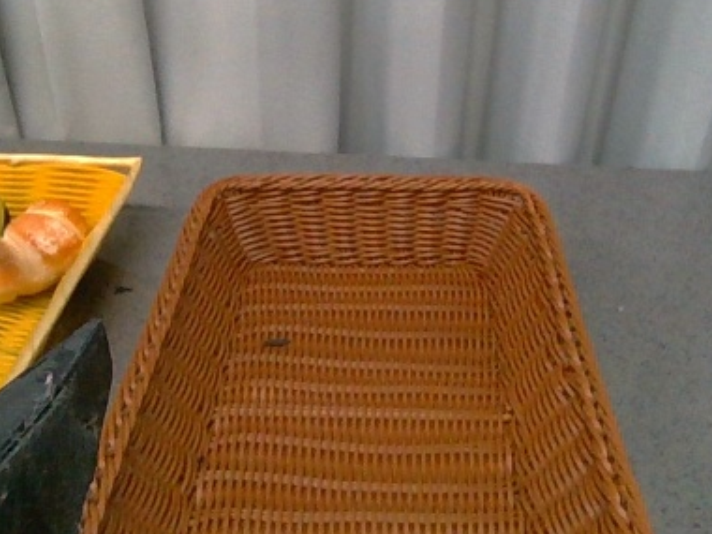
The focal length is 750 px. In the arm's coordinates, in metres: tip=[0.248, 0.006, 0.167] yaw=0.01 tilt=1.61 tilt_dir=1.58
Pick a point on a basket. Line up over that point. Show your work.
Basket: at (360, 420)
Where the gripper would land: below the picture
Gap right in the picture ≈ -0.004 m
Gap up in the picture ≈ 0.232 m
Picture right, in the arm's axes = (cos(yaw), sin(yaw)) = (cos(0.01), sin(0.01)) = (1.000, 0.010)
Picture up, in the arm's axes = (-sin(yaw), cos(yaw)) = (-0.010, 1.000)
Move = gap right * picture right + gap up * picture up = -0.004 * (1.000, 0.010) + 0.232 * (-0.010, 1.000) = (-0.006, 0.232) m
Goal = tip + move = (0.248, 0.006) + (-0.006, 0.232) = (0.242, 0.238) m
Distance to move = sqrt((-0.006)^2 + 0.232^2) = 0.232 m
Already lined up (within 0.02 m)? 0.232 >= 0.02, so no
